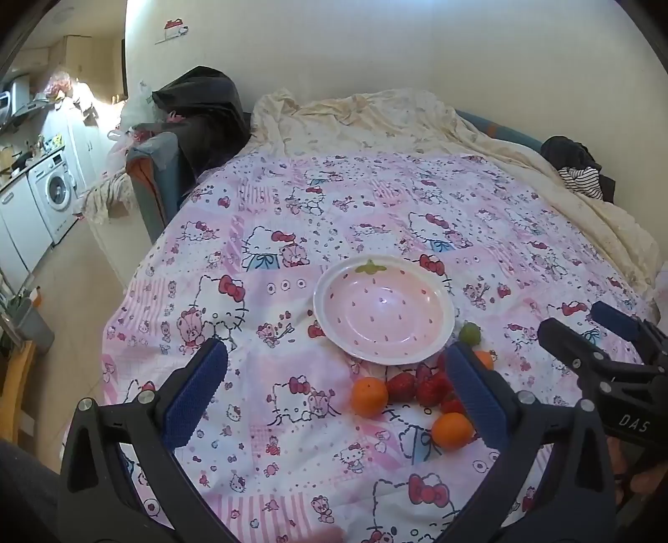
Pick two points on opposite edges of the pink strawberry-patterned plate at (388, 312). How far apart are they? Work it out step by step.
Physical size ≈ 19.8 cm
Edge pixels: (315, 290), (453, 328)
Apparent size = √((453 − 315)² + (328 − 290)²) = 143 px
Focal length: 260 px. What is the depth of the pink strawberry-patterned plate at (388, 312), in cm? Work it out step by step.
Distance from the camera = focal length × physical size / apparent size = 260 × 19.8 / 143 = 36.0 cm
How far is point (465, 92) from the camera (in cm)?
115.6
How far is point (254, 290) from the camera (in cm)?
35.2
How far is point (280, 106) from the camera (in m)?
1.21
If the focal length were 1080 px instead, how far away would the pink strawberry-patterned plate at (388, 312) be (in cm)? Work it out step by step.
Distance from the camera = focal length × physical size / apparent size = 1080 × 19.8 / 143 = 149.5 cm
